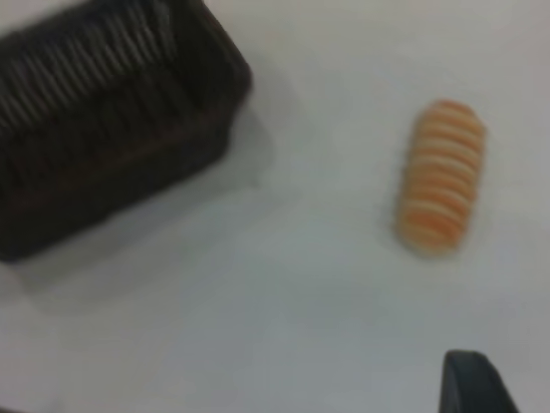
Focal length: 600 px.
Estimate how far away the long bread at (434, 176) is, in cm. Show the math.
Real size ~ 6.2 cm
Edges: (402, 171), (479, 185)
Size in the image = sqrt((479 - 402)**2 + (185 - 171)**2) = 78 px
Depth = focal length * real size / size in the image = 600 * 6.2 / 78 = 47.7 cm
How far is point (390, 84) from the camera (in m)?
0.600
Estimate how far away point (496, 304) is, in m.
0.472
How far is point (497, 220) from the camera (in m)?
0.509
